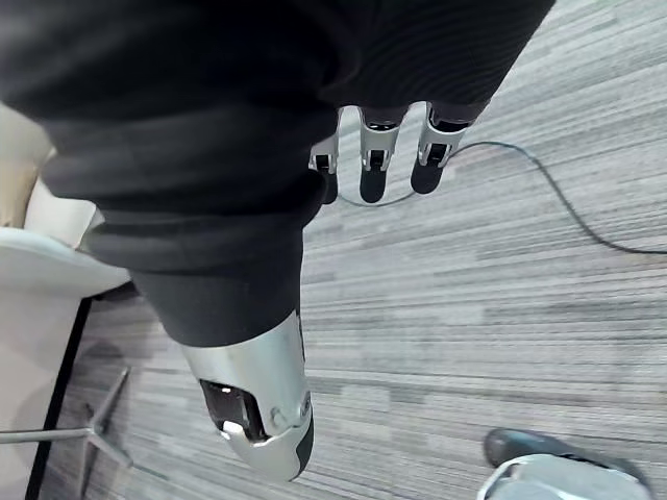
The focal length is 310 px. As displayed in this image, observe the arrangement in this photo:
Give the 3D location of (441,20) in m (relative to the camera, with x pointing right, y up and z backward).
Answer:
(0.024, 0.050, -0.065)

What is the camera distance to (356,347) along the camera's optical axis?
2.187ft

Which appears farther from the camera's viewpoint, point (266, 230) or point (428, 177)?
point (428, 177)

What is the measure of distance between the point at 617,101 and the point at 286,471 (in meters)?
0.778

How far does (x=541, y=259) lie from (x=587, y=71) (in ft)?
1.292

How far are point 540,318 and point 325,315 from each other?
1.365 feet

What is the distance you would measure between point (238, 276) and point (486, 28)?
76 mm

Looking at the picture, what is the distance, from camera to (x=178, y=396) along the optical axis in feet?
3.062

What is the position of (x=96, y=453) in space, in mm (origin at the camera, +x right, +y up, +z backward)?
(-786, -658, -1065)

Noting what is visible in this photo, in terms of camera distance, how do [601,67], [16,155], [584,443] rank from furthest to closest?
[16,155] > [601,67] > [584,443]

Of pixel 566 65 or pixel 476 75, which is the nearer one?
pixel 476 75

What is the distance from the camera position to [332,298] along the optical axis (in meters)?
0.740

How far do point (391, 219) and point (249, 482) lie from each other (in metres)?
0.682

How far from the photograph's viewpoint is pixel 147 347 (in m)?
1.125

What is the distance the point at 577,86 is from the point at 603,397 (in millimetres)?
558

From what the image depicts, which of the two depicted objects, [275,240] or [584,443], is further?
[584,443]

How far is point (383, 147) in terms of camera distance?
0.168 meters

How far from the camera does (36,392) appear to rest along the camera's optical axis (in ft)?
4.468

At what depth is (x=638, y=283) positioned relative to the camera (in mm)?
458

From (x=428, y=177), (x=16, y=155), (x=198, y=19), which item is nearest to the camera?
(x=198, y=19)

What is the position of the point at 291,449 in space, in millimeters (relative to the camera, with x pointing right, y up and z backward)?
(-10, -55, -92)

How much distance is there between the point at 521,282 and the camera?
1.773 feet

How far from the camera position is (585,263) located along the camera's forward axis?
1.642 ft
